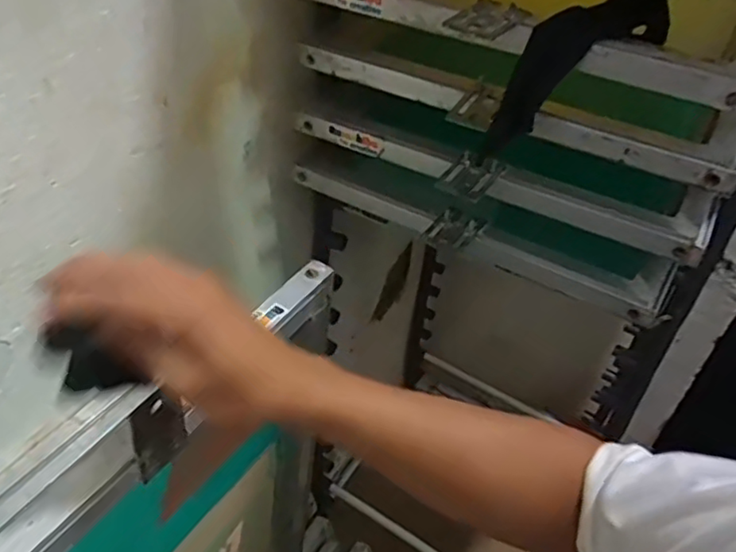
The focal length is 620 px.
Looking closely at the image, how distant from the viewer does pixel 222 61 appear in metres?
0.701

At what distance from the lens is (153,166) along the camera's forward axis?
65.8 centimetres

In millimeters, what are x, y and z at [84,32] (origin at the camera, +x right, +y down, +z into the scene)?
(-245, -210, 535)

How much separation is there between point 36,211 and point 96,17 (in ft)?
0.582

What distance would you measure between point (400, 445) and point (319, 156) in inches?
20.59

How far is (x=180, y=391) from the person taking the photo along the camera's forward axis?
337 millimetres

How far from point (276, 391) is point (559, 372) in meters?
1.396

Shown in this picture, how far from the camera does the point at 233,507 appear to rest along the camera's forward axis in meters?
0.629

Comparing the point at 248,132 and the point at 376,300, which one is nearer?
the point at 248,132

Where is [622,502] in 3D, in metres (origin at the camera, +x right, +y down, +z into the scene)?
(0.149, 0.133, 0.367)

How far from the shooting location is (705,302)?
4.548 feet

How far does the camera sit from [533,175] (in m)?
0.672

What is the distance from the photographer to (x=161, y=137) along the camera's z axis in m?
0.656

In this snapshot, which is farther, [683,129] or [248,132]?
[248,132]

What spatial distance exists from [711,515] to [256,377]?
0.816 ft

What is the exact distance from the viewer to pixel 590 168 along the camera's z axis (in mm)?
633

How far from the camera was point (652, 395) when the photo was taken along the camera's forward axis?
1.579 meters

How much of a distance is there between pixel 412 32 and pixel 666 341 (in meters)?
0.505

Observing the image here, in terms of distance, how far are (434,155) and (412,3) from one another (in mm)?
167

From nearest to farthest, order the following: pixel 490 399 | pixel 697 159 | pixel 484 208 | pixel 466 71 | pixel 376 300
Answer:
pixel 697 159 → pixel 466 71 → pixel 484 208 → pixel 376 300 → pixel 490 399

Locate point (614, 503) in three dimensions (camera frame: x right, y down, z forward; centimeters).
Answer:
(14.5, 13.5, 36.8)

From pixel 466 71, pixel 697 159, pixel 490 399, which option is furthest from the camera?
pixel 490 399

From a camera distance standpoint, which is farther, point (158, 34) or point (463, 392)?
point (463, 392)
